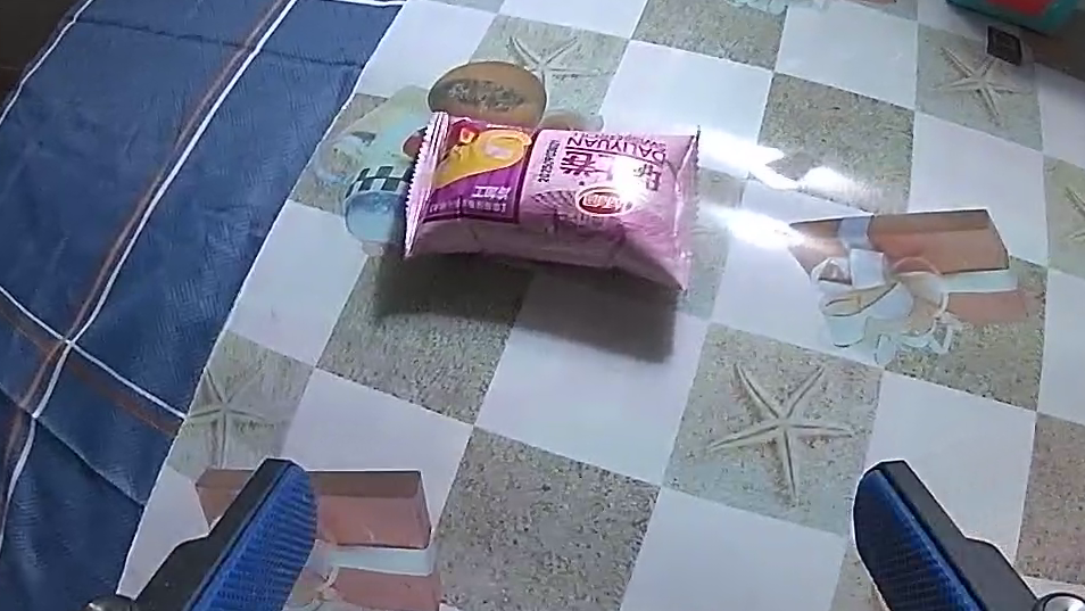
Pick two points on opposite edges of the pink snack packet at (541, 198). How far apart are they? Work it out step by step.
Real span ≈ 10.2 cm
Opposite edges: (410, 185), (691, 213)
Apparent span = √((691 − 410)² + (213 − 185)²) = 282 px
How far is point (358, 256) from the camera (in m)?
0.265
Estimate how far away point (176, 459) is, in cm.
23.2
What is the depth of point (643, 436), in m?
0.227
